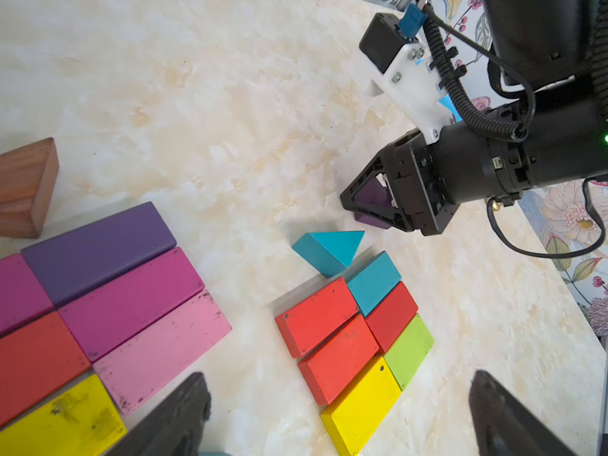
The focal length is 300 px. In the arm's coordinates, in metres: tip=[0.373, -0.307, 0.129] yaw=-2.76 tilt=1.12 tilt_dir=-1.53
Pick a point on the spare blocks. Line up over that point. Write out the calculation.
Spare blocks: at (55, 320)
Going straight down, the gripper lands at: (228, 400)
Offset right in the picture: about -0.089 m
Offset up in the picture: about 0.028 m
Picture right, in the arm's axes = (cos(yaw), sin(yaw)) = (cos(-2.76), sin(-2.76)) = (-0.928, -0.372)
Picture up, in the arm's axes = (-sin(yaw), cos(yaw)) = (0.372, -0.928)
Move = offset right * picture right + offset up * picture up = -0.089 * (-0.928, -0.372) + 0.028 * (0.372, -0.928) = (0.093, 0.007) m
Target = tip + move = (0.373, -0.307) + (0.093, 0.007) = (0.466, -0.300) m
Distance to move = sqrt(0.093^2 + 0.007^2) = 0.093 m
Lined up already (within 0.02 m)? 0.093 >= 0.02, so no
